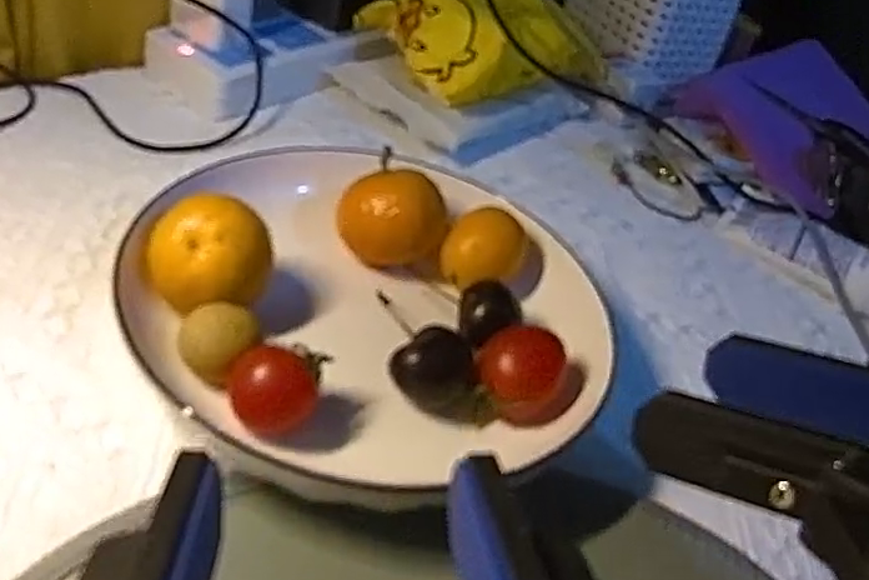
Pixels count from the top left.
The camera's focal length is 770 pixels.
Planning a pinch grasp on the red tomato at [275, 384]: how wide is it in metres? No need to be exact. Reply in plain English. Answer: I'd say 0.03 meters.
